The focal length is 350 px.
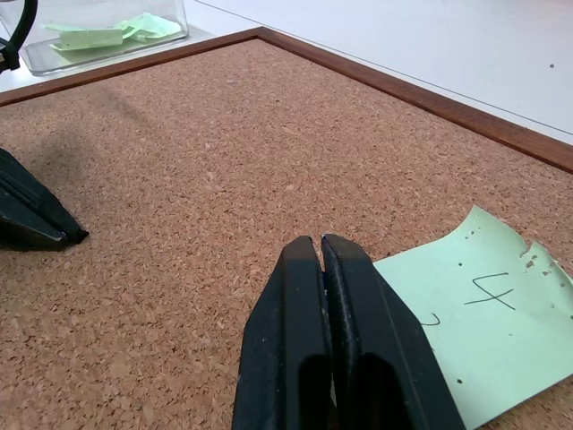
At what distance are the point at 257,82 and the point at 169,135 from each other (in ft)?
0.249

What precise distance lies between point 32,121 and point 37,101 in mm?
30

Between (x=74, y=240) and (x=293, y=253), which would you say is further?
(x=74, y=240)

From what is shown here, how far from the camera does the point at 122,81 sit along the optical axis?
9.56 inches

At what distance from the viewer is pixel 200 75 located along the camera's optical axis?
9.49 inches

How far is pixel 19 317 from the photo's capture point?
10.6 cm

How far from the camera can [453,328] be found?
9.6 cm

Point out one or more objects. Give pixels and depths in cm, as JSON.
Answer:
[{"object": "green note", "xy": [488, 314], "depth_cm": 9.9}]

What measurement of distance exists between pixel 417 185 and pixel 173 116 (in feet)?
0.445

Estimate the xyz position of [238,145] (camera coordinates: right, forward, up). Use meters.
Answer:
(-0.021, 0.171, 0.034)

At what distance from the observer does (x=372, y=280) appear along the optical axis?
2.91 inches

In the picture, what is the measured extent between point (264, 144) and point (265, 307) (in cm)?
11.4

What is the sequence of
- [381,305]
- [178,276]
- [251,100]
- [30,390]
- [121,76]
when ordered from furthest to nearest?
1. [121,76]
2. [251,100]
3. [178,276]
4. [30,390]
5. [381,305]

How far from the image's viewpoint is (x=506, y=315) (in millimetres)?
98

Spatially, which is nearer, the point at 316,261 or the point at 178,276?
the point at 316,261

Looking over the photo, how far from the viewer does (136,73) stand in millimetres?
252

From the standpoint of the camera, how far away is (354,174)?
0.151 meters

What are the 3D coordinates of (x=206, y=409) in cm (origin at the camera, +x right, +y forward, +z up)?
(-1.8, 8.4, -4.7)
